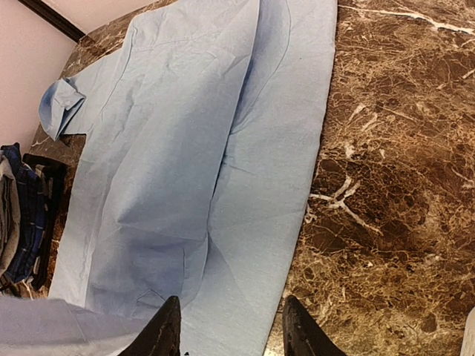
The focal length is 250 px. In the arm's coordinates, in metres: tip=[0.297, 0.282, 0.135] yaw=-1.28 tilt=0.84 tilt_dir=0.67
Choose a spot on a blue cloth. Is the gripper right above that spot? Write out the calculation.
Blue cloth: at (28, 182)
Where the gripper would land: (288, 281)
Gap right in the picture: about -0.388 m
Gap up in the picture: about 0.120 m
Picture right, in the arm's axes = (cos(yaw), sin(yaw)) = (cos(-1.28), sin(-1.28)) = (0.287, -0.958)
Picture up, in the arm's axes = (-sin(yaw), cos(yaw)) = (0.958, 0.287)
Move = gap right * picture right + gap up * picture up = -0.388 * (0.287, -0.958) + 0.120 * (0.958, 0.287) = (0.004, 0.406) m
Goal = tip + move = (0.297, 0.282) + (0.004, 0.406) = (0.301, 0.688) m
Length of the move = sqrt(0.004^2 + 0.406^2) = 0.406 m
Lined up (within 0.02 m)? 0.406 >= 0.02, so no
